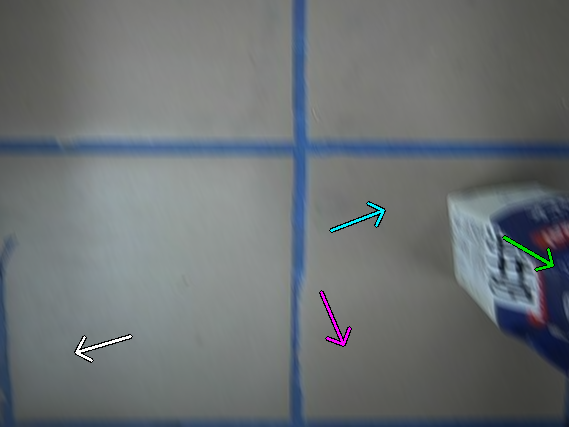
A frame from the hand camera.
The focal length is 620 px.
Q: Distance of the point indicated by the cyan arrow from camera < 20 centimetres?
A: nope
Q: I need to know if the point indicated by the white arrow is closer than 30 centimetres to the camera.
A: nope
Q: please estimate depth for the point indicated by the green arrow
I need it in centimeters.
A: about 31.7 centimetres
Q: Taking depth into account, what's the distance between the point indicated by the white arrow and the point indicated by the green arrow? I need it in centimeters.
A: about 38.6 centimetres
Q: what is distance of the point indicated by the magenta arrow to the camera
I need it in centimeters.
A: about 52.1 centimetres
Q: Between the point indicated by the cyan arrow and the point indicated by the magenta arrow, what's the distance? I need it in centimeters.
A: about 11.8 centimetres
